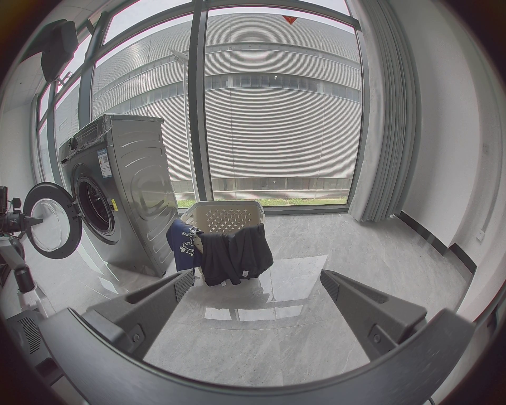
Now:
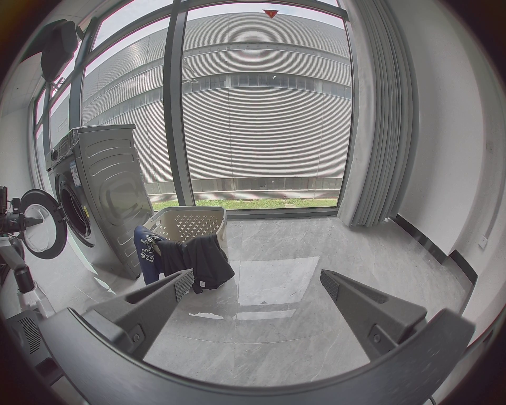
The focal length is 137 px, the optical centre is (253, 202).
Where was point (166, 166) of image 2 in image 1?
[187, 163]
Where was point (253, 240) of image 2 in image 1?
[276, 234]
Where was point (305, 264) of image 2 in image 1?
[326, 254]
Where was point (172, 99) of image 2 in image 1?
[197, 94]
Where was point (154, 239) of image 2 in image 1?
[197, 231]
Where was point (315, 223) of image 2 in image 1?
[328, 219]
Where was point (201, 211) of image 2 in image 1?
[233, 205]
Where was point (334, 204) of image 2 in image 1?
[344, 202]
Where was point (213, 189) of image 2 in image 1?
[233, 186]
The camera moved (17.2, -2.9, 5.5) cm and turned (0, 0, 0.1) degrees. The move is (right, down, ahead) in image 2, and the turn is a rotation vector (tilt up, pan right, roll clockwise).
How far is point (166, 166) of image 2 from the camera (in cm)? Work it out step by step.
Same point in image 1: (187, 163)
Lens distortion: too large to triangulate
Estimated depth ≈ 106.8 cm
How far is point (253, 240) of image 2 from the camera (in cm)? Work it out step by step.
Same point in image 1: (276, 234)
Lens distortion: small
Corrected for the turn = (276, 234) rotated by (0, 0, -0.1) degrees = (276, 234)
Shift in x = 276 - 253 = 23 px
Pixels from centre = 276 - 253 = 23 px
Depth = (focal length · move right - pixels from centre · move ahead) / shift = (137 · 17.2 - 23 · 5.5) / 23 = (2356.4 - 126.5) / 23 = 2229.9 / 23 = 97.0 cm
